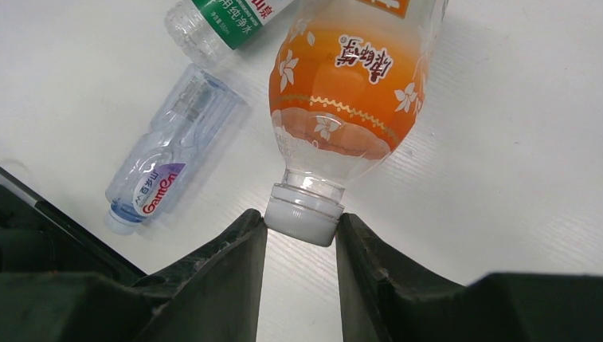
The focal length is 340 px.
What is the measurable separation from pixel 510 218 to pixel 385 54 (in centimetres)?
25.4

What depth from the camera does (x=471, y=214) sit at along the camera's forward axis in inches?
12.11

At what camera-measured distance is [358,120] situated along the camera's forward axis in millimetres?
120

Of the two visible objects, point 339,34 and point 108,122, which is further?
point 108,122

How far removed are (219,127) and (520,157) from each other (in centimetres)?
28.4

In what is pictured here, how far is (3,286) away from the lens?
0.106 ft

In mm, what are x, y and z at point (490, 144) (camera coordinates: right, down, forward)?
(171, -24, 307)

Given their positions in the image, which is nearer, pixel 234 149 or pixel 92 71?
pixel 234 149

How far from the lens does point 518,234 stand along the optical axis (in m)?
0.30

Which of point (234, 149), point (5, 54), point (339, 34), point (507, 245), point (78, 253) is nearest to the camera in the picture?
point (339, 34)

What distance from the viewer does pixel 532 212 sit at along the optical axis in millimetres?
297

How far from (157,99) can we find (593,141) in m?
0.42

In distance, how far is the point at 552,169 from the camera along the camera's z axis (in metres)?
0.29

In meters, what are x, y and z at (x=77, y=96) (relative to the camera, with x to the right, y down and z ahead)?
(-0.259, -0.087, 0.400)

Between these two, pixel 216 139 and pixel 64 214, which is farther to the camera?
pixel 64 214

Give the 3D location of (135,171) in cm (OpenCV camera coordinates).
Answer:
(-15.2, 0.0, 31.6)

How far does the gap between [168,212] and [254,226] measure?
0.28 meters

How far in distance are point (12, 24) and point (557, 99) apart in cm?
60.2

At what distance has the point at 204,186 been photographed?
1.189 ft

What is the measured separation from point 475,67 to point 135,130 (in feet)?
1.16

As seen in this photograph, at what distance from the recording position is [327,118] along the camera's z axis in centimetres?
12.0

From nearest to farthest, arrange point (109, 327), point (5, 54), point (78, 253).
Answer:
1. point (109, 327)
2. point (78, 253)
3. point (5, 54)

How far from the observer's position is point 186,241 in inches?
14.33
